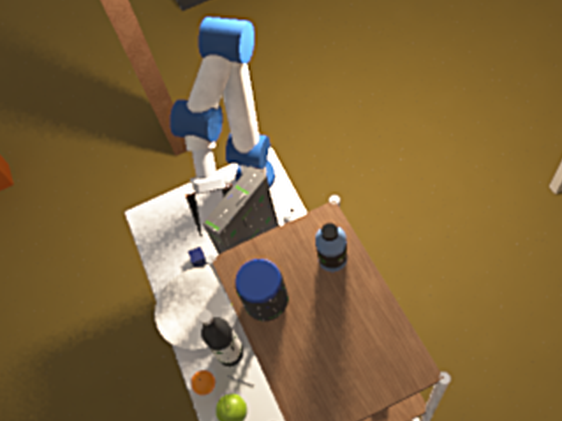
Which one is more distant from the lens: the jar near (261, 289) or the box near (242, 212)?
The box.
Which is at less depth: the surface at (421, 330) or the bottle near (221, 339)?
The bottle near (221, 339).
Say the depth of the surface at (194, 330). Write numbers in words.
Six feet.
